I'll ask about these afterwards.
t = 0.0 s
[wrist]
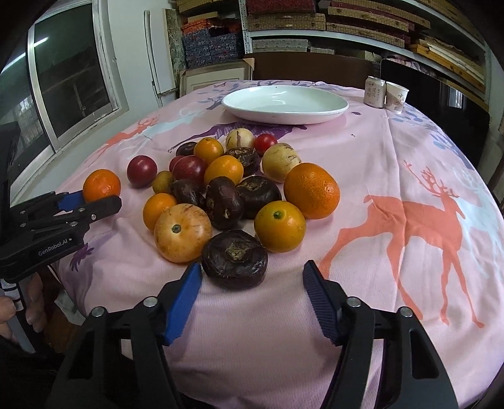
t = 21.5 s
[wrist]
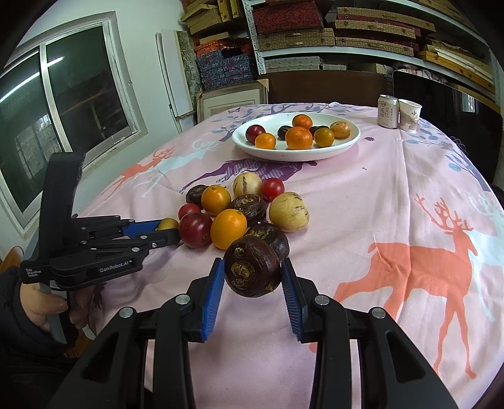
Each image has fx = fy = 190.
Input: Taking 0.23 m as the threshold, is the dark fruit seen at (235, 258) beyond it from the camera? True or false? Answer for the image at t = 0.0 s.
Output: False.
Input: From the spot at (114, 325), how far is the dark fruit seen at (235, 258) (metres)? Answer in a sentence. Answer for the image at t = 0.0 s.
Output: From the spot at (114, 325) to the dark fruit seen at (235, 258) it is 0.078 m.
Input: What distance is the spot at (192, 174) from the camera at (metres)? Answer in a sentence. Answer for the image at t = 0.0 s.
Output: The distance from the camera to the spot at (192, 174) is 0.177 m.
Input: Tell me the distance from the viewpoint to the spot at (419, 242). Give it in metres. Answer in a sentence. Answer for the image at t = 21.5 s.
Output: The range from the camera to the spot at (419, 242) is 0.147 m.
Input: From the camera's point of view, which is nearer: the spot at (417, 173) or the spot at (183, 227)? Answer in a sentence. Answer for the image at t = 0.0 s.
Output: Comparing the spot at (417, 173) and the spot at (183, 227), the smaller distance from the camera belongs to the spot at (183, 227).
